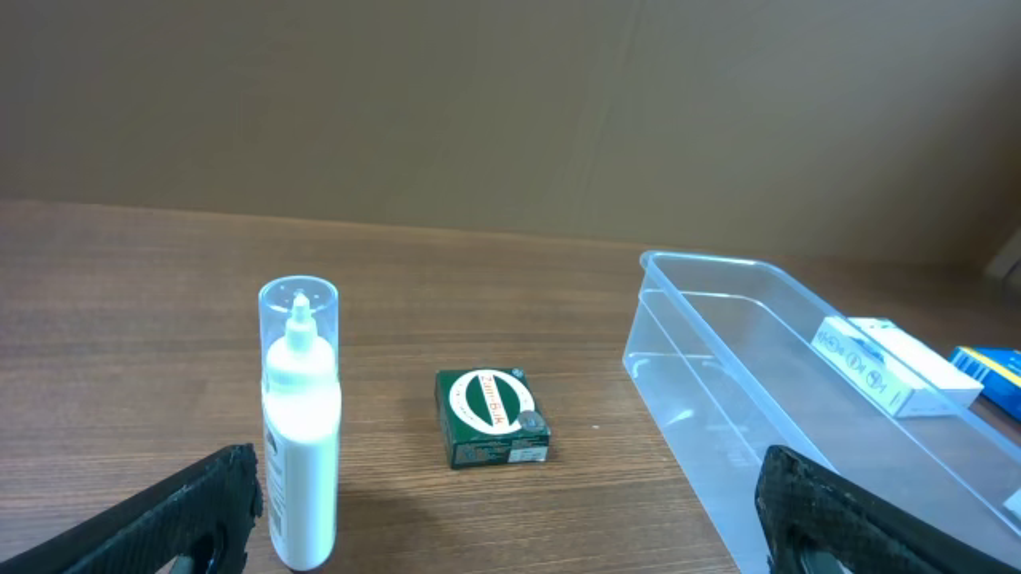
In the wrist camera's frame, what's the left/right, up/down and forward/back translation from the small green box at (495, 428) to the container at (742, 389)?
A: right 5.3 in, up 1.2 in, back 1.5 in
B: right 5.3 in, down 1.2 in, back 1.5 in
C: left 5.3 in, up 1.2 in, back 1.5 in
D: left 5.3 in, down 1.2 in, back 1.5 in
A
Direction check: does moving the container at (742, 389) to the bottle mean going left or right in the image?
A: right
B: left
B
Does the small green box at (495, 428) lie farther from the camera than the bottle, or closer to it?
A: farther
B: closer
A
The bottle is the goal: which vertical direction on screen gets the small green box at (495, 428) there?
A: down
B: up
B
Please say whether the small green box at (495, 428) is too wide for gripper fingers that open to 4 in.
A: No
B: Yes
A
